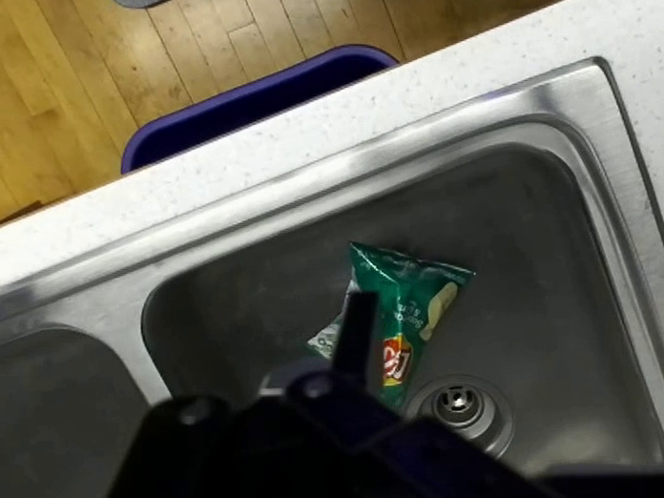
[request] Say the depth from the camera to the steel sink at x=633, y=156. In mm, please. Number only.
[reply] 474
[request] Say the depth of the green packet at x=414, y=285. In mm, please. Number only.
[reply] 613
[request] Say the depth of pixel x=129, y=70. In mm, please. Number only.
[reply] 1386
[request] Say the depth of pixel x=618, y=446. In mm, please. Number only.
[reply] 689
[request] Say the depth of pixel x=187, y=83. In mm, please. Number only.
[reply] 1381
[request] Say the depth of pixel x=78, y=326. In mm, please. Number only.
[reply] 573
